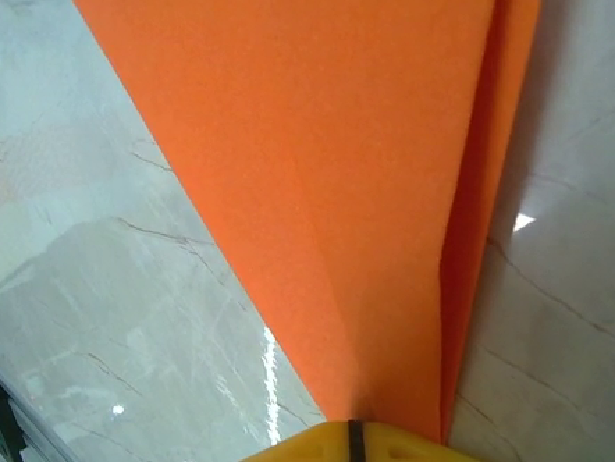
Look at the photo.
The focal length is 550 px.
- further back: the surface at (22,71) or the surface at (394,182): The surface at (22,71)
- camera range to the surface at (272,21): 6.9 cm
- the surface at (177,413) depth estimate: 15.0 cm
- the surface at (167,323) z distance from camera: 13.2 cm
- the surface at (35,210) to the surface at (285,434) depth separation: 5.5 cm
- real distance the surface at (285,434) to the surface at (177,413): 5.0 cm
